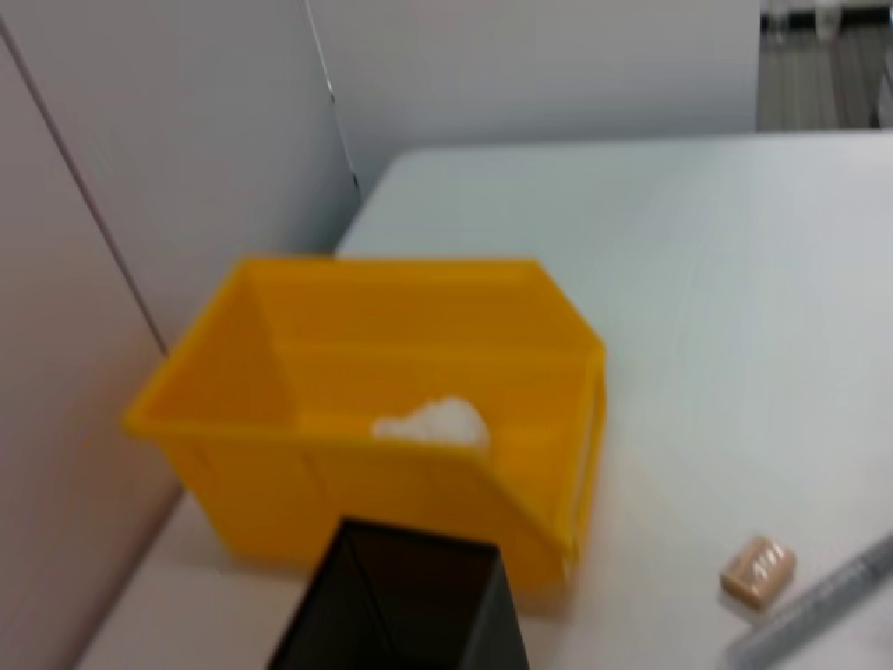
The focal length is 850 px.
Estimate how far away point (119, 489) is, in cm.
48.2
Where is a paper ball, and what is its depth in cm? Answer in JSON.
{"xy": [433, 419], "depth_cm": 47.9}
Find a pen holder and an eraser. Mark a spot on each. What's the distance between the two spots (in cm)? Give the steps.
Pen holder: pixel (406, 602), depth ≈ 37.4 cm
Eraser: pixel (756, 570), depth ≈ 40.8 cm
Offset across the image ≈ 16.6 cm
Depth offset = 40.8 − 37.4 = 3.4 cm
Distance = √(offset across the image² + depth offset²) = √(16.6² + 3.4²) = 16.9 cm
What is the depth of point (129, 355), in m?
0.495
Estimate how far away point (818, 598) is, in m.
0.392
